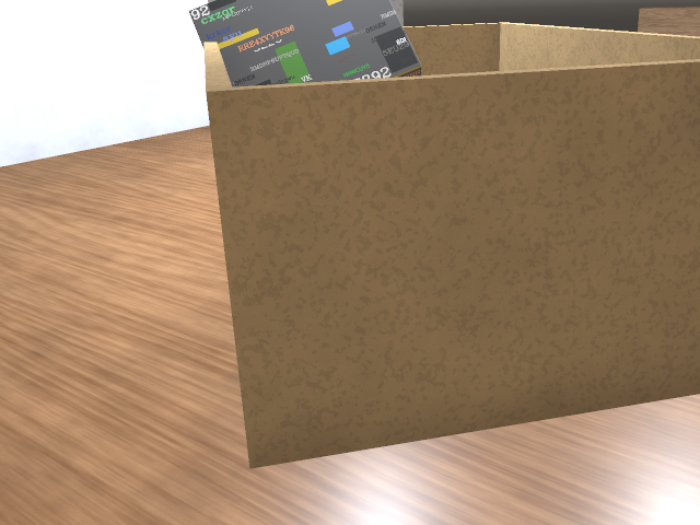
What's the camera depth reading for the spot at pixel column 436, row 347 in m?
approximately 0.433 m

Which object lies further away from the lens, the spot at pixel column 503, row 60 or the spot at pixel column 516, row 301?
the spot at pixel column 503, row 60

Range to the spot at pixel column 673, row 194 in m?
approximately 0.429 m

